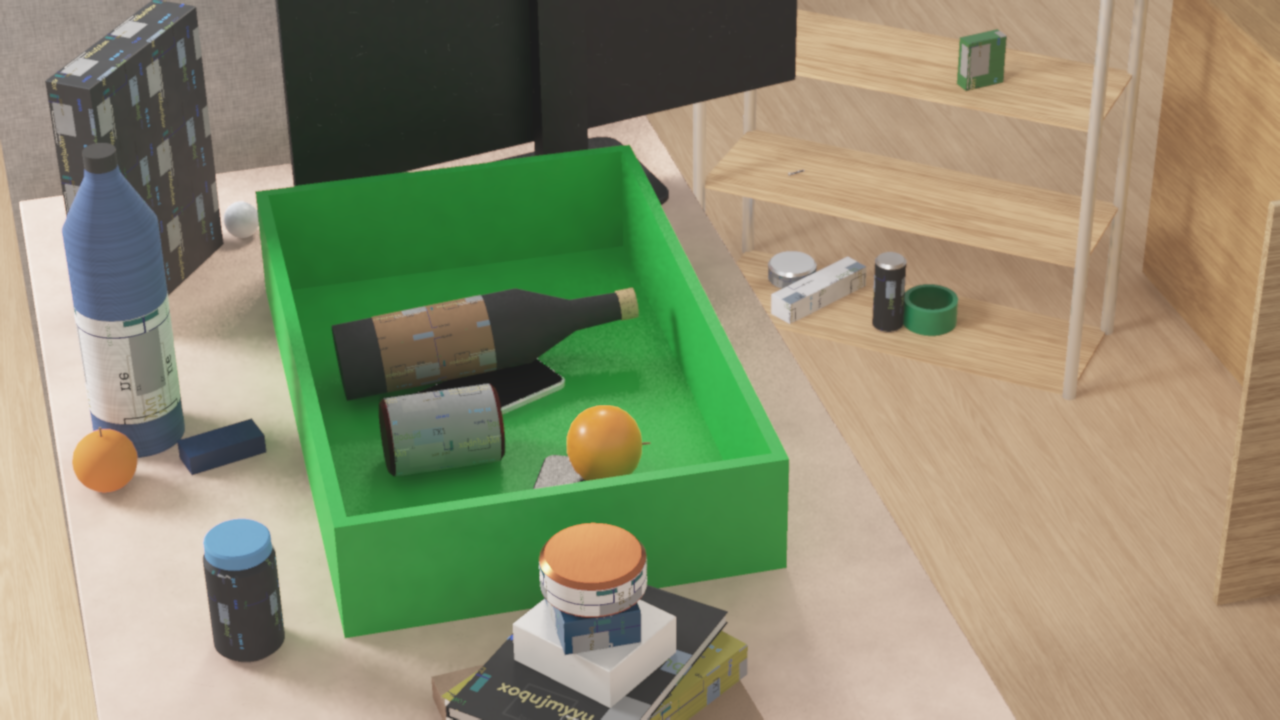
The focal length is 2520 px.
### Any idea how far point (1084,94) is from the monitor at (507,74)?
1.51 meters

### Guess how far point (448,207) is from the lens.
2.67 meters

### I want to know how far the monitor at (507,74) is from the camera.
2.74 meters

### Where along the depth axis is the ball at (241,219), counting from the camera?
2.75 meters

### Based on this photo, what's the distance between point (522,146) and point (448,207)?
0.30 meters

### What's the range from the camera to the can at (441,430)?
2.35 meters

